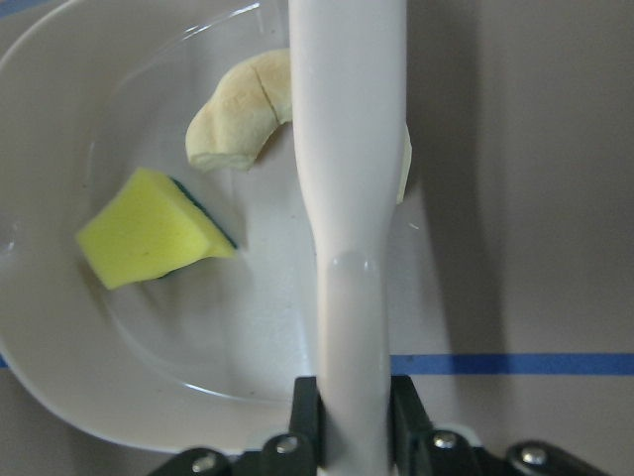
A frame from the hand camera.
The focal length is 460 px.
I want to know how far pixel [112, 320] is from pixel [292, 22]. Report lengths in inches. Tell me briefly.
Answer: distance from pixel [112, 320] to pixel [292, 22] is roughly 7.5 inches
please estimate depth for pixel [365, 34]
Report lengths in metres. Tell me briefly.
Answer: Pixel [365, 34] is at a depth of 0.156 metres.
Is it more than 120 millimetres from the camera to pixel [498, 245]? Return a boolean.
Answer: True
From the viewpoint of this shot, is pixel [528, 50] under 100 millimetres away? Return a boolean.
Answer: False
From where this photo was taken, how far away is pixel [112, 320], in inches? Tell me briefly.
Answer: The z-distance from the camera to pixel [112, 320] is 10.2 inches.
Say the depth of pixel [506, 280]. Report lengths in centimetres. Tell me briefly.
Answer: The depth of pixel [506, 280] is 20.8 centimetres.
